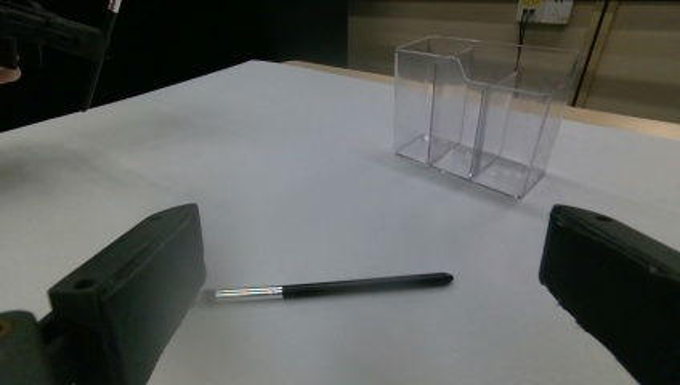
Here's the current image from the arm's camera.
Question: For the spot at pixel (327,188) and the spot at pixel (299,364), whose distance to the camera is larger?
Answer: spot at pixel (327,188)

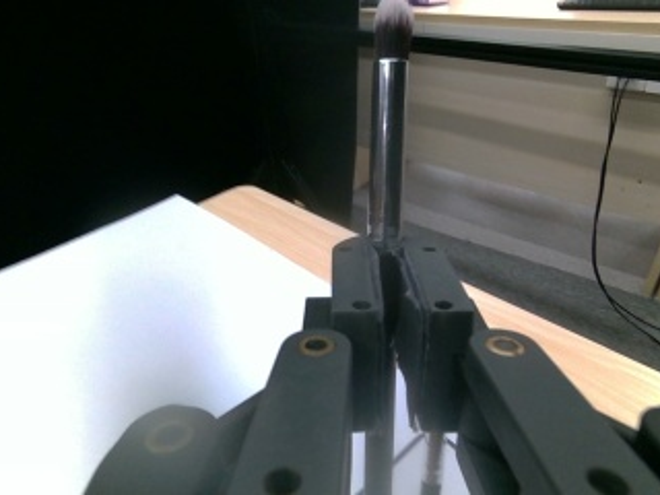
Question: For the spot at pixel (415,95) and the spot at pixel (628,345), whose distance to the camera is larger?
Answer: spot at pixel (415,95)

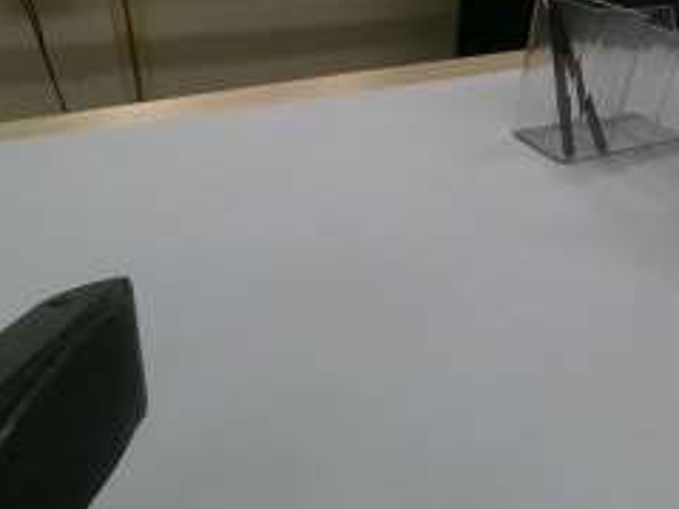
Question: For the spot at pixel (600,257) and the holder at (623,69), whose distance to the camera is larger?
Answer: holder at (623,69)

